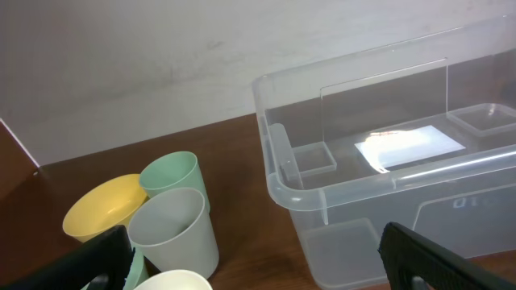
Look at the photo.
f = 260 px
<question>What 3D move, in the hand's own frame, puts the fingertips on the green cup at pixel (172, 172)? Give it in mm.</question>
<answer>119 millimetres to the left, 121 millimetres down, 237 millimetres forward</answer>
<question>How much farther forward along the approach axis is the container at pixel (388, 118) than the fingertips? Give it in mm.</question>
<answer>328 millimetres</answer>
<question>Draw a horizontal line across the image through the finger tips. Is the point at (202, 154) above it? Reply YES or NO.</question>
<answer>YES</answer>
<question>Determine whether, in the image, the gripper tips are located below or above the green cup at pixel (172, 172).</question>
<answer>below</answer>
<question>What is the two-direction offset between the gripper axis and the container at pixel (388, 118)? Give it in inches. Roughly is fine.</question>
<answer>8 inches to the right, 3 inches down</answer>
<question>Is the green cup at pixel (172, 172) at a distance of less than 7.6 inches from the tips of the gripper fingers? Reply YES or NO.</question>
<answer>NO</answer>
